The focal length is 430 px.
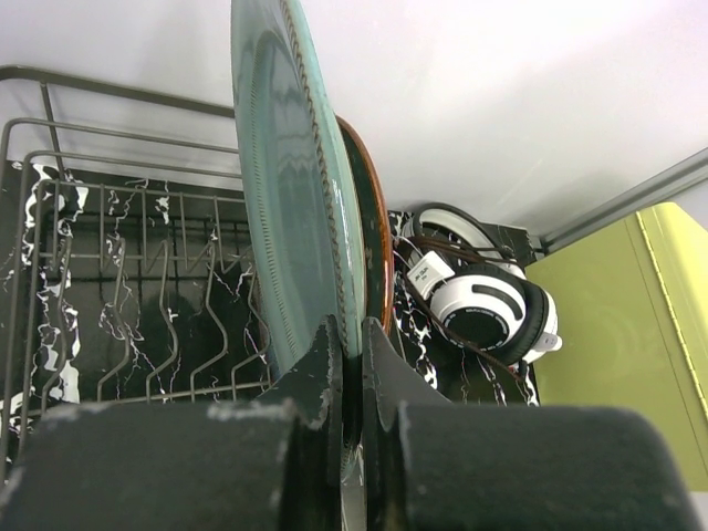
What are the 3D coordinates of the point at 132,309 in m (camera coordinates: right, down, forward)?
(-0.180, 0.031, 0.342)

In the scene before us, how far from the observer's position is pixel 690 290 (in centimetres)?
41.4

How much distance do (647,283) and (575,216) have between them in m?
0.227

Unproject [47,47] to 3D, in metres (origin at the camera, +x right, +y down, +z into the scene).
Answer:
(-0.189, -0.136, 0.261)

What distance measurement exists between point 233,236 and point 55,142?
155 millimetres

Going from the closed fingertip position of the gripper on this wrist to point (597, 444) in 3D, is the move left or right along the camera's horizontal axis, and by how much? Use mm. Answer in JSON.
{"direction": "right", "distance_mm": 19}

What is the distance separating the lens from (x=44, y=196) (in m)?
0.340

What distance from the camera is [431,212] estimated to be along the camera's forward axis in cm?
52.7

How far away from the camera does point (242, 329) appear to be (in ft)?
1.249

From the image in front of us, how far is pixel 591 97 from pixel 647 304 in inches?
8.52

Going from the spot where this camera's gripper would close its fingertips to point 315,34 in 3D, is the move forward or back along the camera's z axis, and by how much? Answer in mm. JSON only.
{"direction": "forward", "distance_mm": 136}

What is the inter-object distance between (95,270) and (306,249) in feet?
0.792

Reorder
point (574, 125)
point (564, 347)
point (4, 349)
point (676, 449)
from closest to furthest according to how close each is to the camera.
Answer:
point (676, 449), point (4, 349), point (574, 125), point (564, 347)

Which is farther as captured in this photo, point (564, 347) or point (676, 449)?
point (564, 347)

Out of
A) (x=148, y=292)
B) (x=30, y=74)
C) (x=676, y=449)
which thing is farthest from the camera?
(x=148, y=292)

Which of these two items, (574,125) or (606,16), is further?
(574,125)

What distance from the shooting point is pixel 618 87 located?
38.7cm

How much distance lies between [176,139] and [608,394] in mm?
494

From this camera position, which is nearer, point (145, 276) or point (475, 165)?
point (145, 276)

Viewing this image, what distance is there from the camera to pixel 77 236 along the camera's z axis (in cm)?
34.3

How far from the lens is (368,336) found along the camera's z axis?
4.62 inches

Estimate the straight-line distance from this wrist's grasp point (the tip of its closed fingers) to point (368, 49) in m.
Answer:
0.233

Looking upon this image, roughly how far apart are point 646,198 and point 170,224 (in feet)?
1.942

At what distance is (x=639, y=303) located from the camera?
1.470 ft

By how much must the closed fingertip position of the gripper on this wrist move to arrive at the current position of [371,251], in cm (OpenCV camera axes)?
(0.8, -2.8, 6.2)

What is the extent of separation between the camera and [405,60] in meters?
0.317

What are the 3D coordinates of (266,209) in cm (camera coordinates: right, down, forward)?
(-4.8, -3.1, 22.4)
